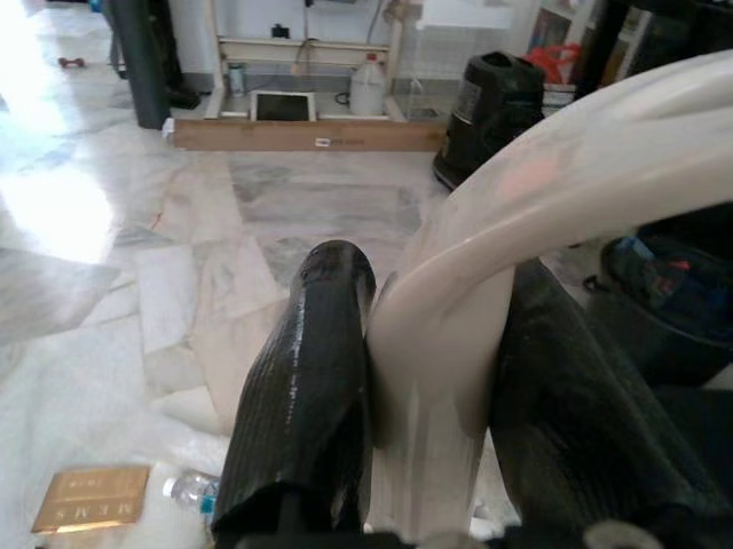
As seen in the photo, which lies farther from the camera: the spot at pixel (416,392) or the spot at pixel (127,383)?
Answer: the spot at pixel (127,383)
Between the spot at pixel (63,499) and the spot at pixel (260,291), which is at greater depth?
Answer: the spot at pixel (260,291)
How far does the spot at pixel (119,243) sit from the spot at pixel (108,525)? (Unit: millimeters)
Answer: 728 mm
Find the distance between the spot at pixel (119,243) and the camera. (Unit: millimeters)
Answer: 1190 mm
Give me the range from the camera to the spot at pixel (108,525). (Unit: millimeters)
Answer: 669 mm
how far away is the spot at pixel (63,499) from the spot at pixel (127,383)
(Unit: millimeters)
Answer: 221 mm
